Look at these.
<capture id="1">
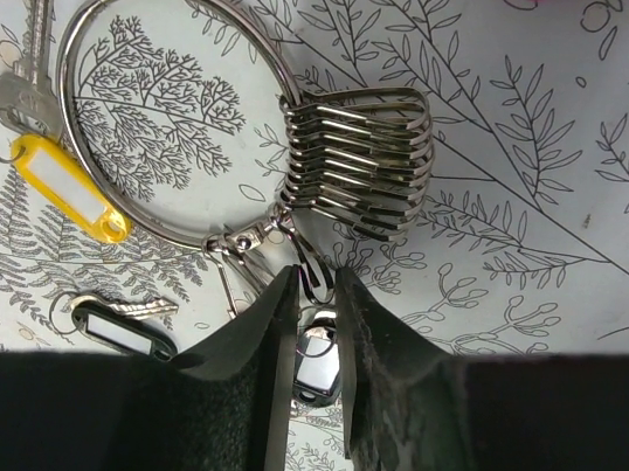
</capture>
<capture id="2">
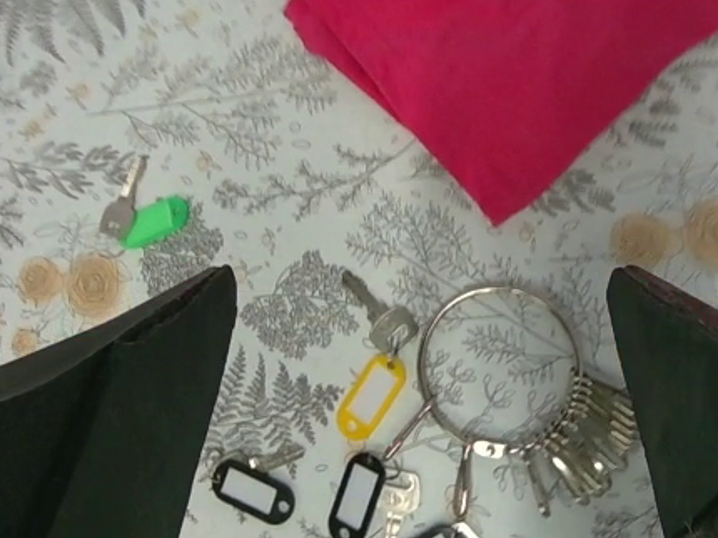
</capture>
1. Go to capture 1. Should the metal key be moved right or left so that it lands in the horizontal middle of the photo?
right
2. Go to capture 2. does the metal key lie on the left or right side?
left
